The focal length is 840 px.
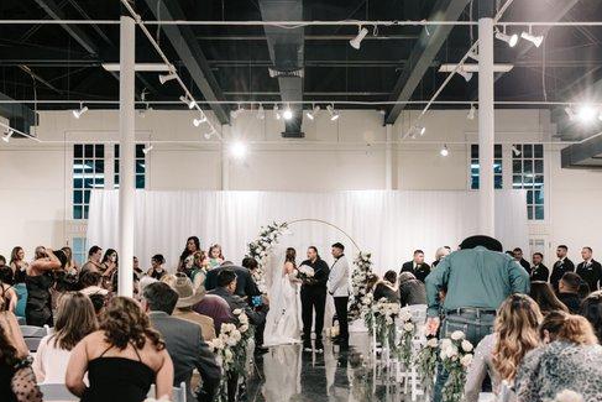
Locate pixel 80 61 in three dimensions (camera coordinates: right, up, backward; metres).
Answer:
(-3.59, 2.28, -13.76)

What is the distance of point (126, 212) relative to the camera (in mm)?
8749

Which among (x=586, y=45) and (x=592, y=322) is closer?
(x=592, y=322)

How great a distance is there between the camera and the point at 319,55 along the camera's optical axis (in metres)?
14.2

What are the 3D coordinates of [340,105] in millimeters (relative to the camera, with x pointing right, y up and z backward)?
(866, 2081, -18280)

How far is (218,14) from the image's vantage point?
505 inches

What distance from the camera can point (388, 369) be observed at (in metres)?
9.41

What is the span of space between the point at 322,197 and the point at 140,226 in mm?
3817

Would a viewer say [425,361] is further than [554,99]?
No

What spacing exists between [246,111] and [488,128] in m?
10.7

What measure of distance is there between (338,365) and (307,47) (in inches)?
224

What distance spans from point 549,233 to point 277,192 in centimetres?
608

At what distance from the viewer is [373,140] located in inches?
726

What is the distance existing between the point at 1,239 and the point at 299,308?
7.77m

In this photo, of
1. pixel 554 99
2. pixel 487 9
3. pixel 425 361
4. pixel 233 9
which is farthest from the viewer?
pixel 554 99

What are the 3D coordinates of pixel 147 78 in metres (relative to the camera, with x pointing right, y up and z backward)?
(-2.98, 2.38, -16.38)

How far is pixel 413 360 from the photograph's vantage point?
8246 mm

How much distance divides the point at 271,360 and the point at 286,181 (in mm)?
7314

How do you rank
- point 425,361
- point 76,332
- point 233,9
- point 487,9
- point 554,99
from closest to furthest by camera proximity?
point 76,332
point 425,361
point 487,9
point 233,9
point 554,99

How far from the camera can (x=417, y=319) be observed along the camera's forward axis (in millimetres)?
8933

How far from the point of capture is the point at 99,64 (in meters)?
13.9

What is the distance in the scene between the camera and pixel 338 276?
1353 cm
